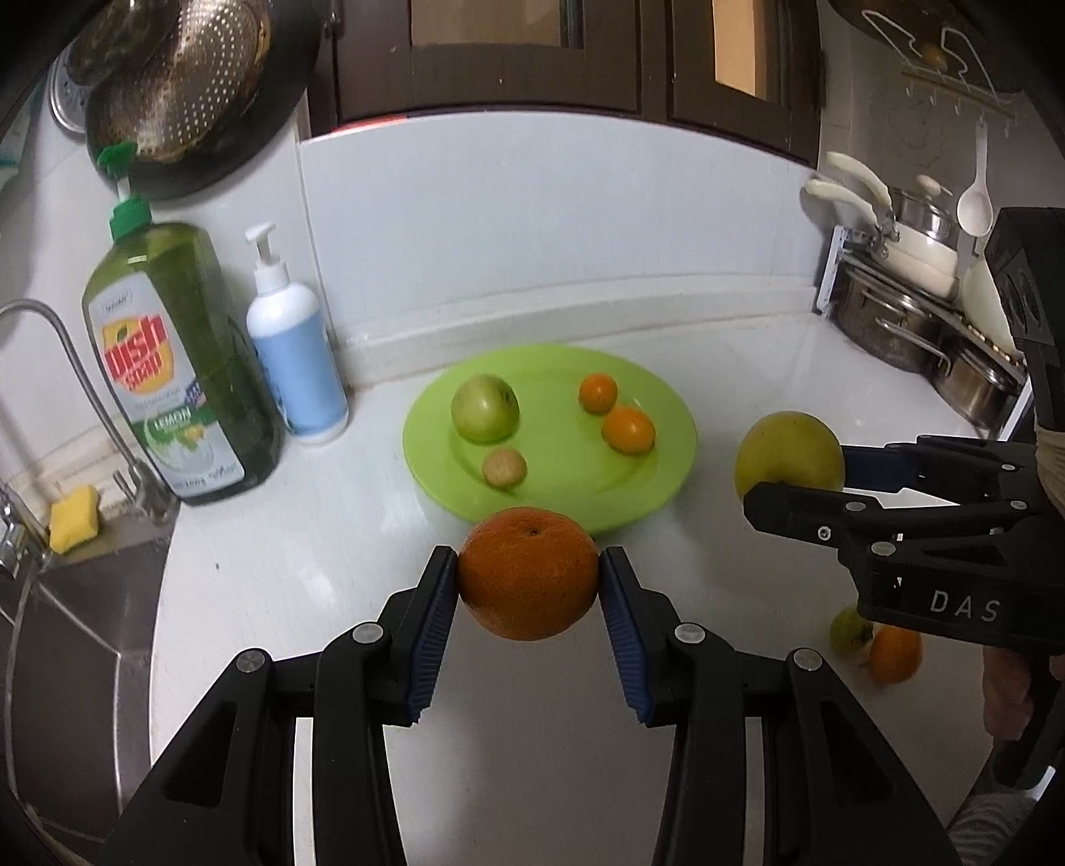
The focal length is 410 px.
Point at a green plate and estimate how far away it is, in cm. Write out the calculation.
Position in the image: (578, 476)
Edges: (405, 422), (695, 451)
Span in pixels = √((695 − 405)² + (451 − 422)²) = 291 px
Actual span ≈ 21.8 cm
Distance = focal length × actual span / span in pixels = 410 × 21.8 / 291 = 30.7 cm
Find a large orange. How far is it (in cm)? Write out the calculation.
Position in the image: (526, 563)
Edges: (458, 573), (597, 573)
Span in pixels = 597 − 458 = 139 px
Actual span ≈ 3.8 cm
Distance = focal length × actual span / span in pixels = 410 × 3.8 / 139 = 11.2 cm
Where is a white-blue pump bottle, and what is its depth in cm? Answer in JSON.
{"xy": [286, 329], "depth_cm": 24.5}
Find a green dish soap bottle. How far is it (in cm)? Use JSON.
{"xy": [179, 368], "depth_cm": 19.5}
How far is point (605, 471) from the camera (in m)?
0.28
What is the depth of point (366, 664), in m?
0.07
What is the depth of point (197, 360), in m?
0.20
